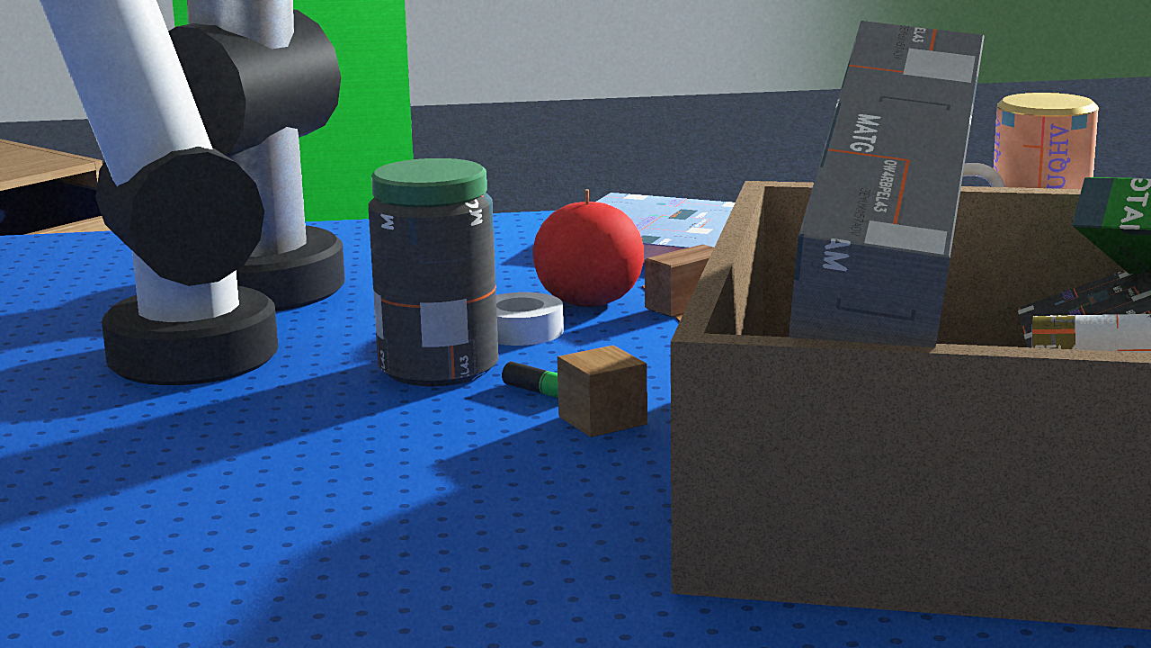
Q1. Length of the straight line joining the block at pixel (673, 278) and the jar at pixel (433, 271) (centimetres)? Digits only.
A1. 20.3

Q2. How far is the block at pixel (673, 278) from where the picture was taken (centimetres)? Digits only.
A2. 112.9

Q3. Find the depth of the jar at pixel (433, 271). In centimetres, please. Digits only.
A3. 99.2

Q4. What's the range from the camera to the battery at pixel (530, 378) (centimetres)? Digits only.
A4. 100.1

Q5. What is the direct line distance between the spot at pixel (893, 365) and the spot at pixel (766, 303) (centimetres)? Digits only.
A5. 30.5

